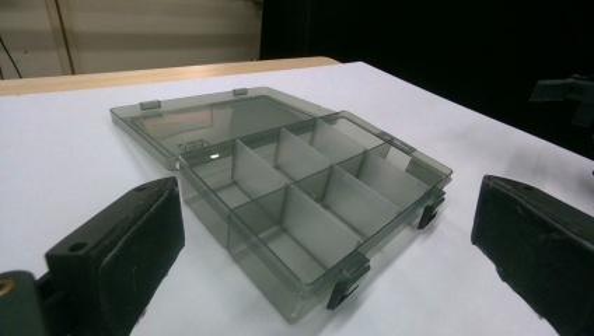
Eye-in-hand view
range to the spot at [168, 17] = 138.7 centimeters
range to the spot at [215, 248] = 20.4 centimeters
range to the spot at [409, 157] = 29.7 centimeters
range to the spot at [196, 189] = 19.8 centimeters
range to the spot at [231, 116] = 34.0 centimeters
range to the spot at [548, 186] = 37.6 centimeters
